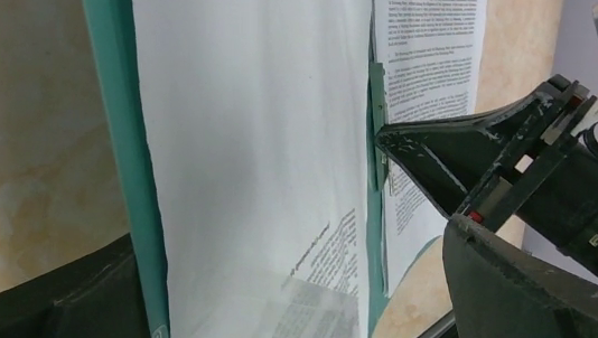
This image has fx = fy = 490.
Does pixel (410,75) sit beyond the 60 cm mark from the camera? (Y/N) N
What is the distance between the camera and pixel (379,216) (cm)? 38.1 cm, roughly.
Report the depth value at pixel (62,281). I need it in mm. The camera is 92 mm from pixel (62,281).
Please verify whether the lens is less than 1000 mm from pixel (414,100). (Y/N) Y
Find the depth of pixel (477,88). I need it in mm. Roughly 528 mm.
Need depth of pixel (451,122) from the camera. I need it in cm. Roughly 31.4 cm from the viewpoint.
